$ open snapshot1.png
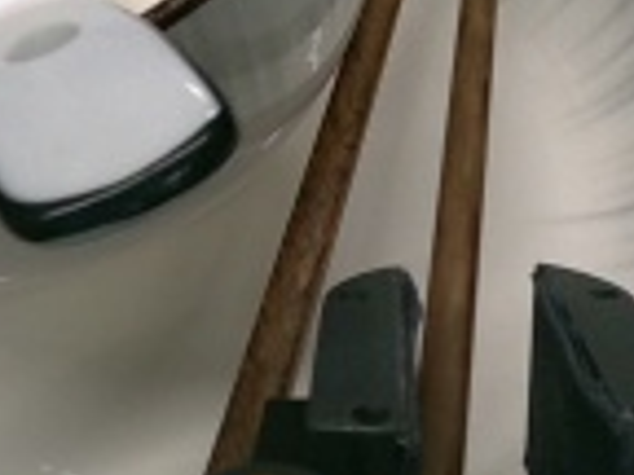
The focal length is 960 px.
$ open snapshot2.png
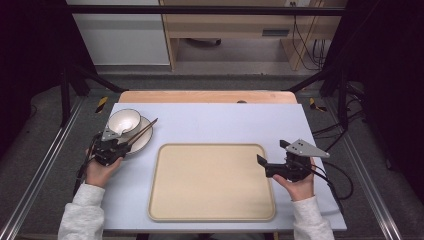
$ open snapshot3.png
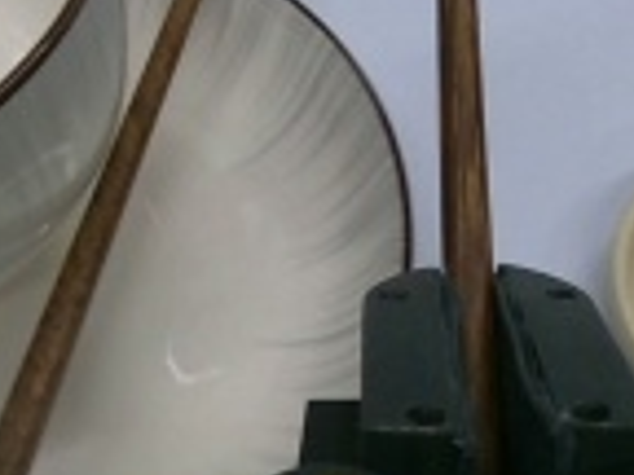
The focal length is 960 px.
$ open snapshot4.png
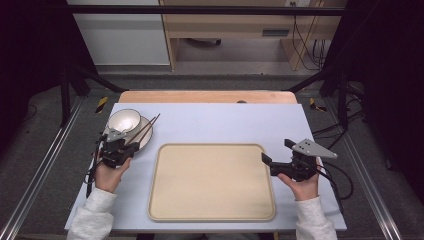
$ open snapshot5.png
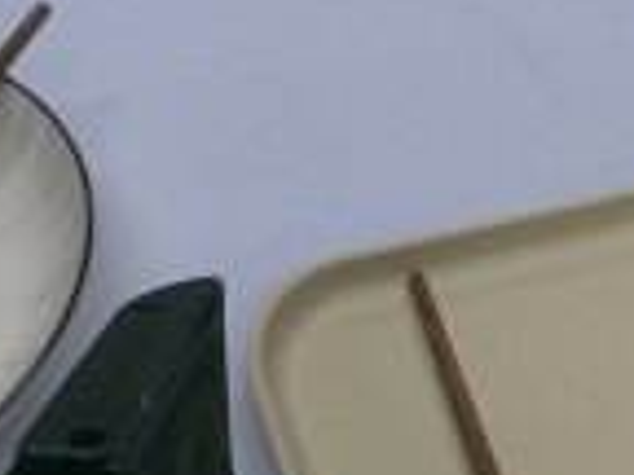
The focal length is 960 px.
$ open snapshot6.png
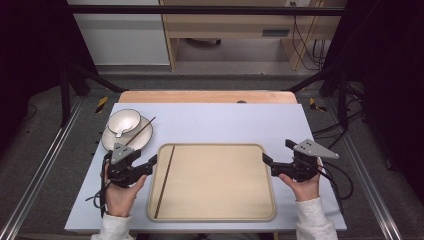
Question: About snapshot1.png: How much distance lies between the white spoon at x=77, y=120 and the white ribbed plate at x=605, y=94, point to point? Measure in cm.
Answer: 10.9

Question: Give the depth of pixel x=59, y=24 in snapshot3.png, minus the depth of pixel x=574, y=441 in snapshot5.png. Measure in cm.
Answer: -9.2

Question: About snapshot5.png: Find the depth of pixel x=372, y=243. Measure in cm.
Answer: 28.3

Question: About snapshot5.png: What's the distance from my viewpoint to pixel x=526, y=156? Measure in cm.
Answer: 31.1

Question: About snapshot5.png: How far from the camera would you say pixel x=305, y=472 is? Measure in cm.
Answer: 22.6

